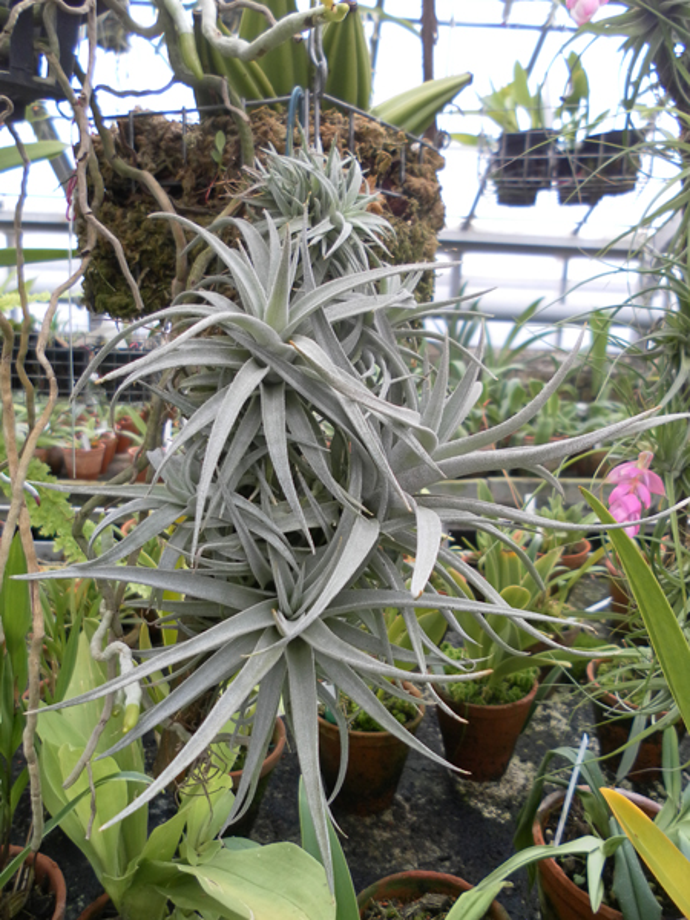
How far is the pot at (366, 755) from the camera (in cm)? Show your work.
Edge pixels: (422, 707), (342, 810)
True size ≈ 16.6 cm
Size in the image = √((422 - 342)² + (810 - 707)²) = 130 px
Focal length ≈ 740 px
Depth = focal length · true size / size in the image = 740 · 16.6 / 130 = 94.5 cm
